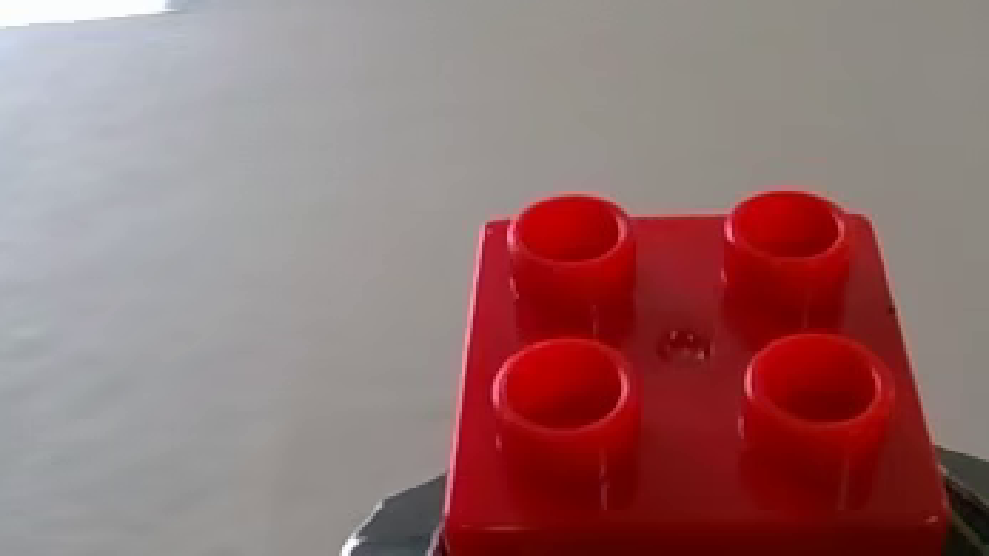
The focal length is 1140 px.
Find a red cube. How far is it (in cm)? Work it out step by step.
Pixel: (691, 463)
Edges: (448, 497), (944, 497)
Apparent span = 944 - 448 = 496 px
True span ≈ 3.1 cm
Distance = focal length · true span / apparent span = 1140 · 3.1 / 496 = 7.1 cm
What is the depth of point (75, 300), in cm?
14.5
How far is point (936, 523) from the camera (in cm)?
6.9
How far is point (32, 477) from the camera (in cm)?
12.3
